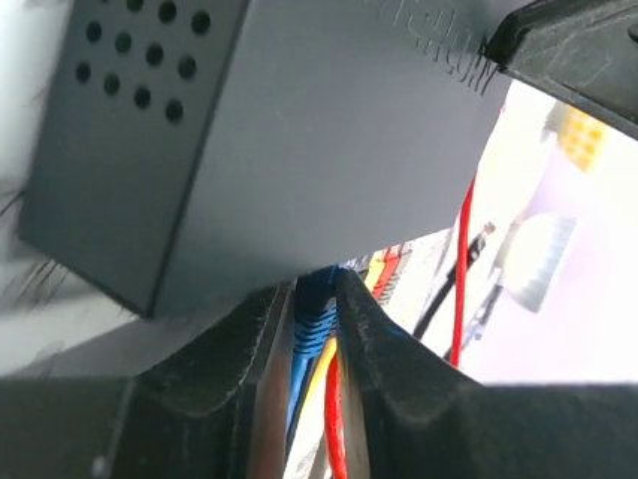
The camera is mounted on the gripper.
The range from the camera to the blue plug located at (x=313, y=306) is 143 mm.
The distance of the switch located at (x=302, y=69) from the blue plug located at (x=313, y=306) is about 80 mm.
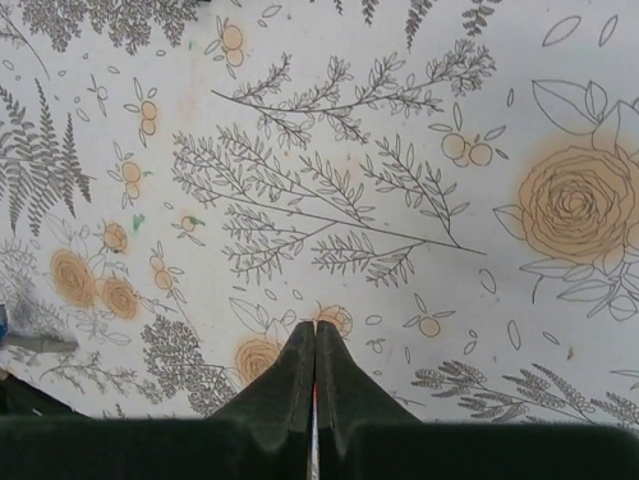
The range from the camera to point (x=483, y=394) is 214 mm.
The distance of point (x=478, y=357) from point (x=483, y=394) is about 18 mm.
